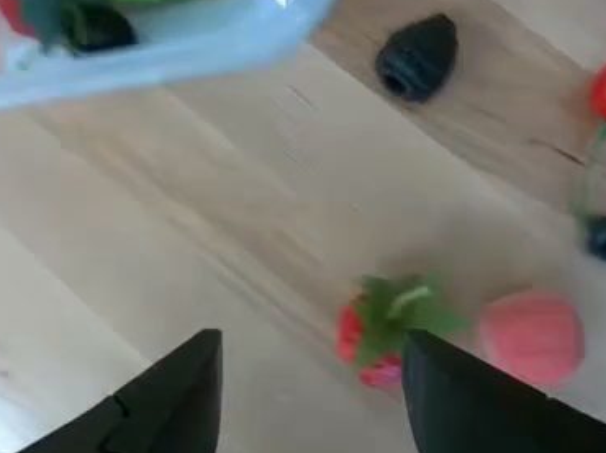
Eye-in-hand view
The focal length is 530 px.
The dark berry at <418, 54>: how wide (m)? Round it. The dark berry at <418, 54> measures 0.02 m across.
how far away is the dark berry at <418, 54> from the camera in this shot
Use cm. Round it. From the viewpoint of this photo, the dark berry at <418, 54> is 16 cm away.
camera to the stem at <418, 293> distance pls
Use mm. The stem at <418, 293> has a depth from the camera of 173 mm.
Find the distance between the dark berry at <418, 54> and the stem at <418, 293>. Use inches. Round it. Taking depth into account, the dark berry at <418, 54> and the stem at <418, 293> are 3 in apart.
